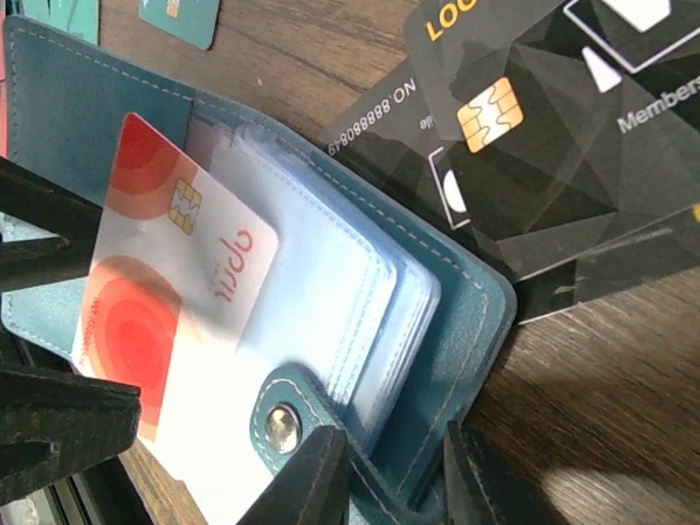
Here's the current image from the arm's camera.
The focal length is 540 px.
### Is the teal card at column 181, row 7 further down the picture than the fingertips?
No.

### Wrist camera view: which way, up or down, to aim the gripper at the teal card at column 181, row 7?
Per the wrist feed, pointing the jaws at the teal card at column 181, row 7 needs a move up.

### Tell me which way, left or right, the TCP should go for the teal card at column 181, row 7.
Compared with the jaws, the teal card at column 181, row 7 is off to the left.

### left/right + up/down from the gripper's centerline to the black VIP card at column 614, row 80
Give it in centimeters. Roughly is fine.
The sideways and vertical offset from the gripper's axis to the black VIP card at column 614, row 80 is 3 centimeters to the right and 6 centimeters up.

